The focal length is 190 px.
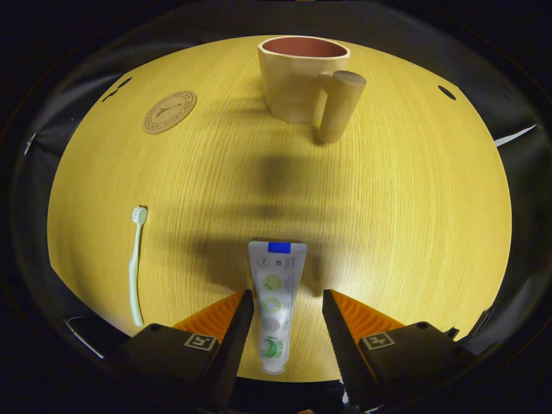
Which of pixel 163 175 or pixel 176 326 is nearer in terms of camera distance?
pixel 176 326

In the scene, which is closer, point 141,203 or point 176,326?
point 176,326

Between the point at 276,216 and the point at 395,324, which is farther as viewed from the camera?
the point at 276,216

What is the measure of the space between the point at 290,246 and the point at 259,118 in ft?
0.504

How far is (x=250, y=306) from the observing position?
5.00 inches

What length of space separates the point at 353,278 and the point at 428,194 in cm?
13.2

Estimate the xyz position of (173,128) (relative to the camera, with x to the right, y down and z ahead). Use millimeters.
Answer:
(-133, -115, 190)

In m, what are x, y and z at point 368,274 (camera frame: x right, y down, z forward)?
(0.085, 0.070, 0.143)

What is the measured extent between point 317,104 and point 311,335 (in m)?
0.253

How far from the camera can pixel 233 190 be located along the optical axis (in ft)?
0.549

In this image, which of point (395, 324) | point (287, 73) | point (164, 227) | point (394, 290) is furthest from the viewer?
point (164, 227)

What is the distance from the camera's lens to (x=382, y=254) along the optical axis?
14.5 centimetres

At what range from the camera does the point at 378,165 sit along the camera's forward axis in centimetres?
16.1

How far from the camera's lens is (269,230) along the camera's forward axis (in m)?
0.158

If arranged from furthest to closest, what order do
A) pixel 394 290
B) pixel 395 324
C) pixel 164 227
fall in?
pixel 164 227 > pixel 394 290 > pixel 395 324

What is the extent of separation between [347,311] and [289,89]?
0.653ft

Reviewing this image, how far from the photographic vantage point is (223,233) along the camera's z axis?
161 mm

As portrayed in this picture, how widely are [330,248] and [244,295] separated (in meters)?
0.085

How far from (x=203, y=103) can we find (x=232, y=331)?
26.9cm

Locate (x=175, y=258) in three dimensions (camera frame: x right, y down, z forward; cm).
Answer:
(-10.3, 5.8, 16.0)

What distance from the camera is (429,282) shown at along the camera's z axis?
0.432 ft

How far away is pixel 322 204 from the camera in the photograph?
0.158m

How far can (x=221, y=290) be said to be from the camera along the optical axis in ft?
0.497
